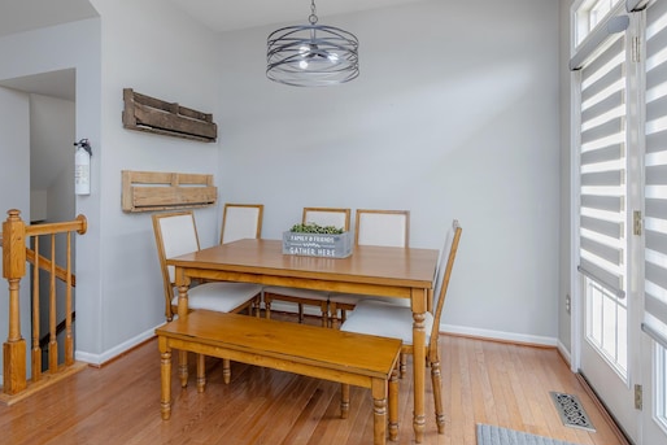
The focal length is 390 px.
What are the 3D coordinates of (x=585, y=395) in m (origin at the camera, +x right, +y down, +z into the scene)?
(1.46, 1.00, 2.25)

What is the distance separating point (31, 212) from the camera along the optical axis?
158 inches

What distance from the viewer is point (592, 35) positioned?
2128 mm

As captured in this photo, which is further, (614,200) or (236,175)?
(236,175)

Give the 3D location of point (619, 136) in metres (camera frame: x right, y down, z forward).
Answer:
(1.41, -0.42, 1.97)

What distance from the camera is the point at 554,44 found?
2918 millimetres

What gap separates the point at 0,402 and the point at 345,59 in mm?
2702

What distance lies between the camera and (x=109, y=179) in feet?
8.65

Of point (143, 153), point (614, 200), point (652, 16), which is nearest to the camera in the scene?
point (652, 16)

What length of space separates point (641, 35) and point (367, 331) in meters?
1.77

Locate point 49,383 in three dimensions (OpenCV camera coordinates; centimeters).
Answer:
(-172, 98, 230)

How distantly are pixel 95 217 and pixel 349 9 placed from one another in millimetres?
2612

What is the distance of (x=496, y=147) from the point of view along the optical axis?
10.1 feet

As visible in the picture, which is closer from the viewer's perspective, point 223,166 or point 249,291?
point 249,291

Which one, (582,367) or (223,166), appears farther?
(223,166)

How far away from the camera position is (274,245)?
278cm

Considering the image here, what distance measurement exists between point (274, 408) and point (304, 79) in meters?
2.77

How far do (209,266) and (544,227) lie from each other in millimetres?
2438

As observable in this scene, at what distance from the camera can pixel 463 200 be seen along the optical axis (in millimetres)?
3155

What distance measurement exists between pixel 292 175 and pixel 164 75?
133 cm

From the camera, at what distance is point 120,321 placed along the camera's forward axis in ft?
9.08

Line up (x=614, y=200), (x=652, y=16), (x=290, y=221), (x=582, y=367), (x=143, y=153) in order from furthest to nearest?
(x=290, y=221) → (x=143, y=153) → (x=582, y=367) → (x=614, y=200) → (x=652, y=16)

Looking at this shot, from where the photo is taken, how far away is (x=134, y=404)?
2.11 metres
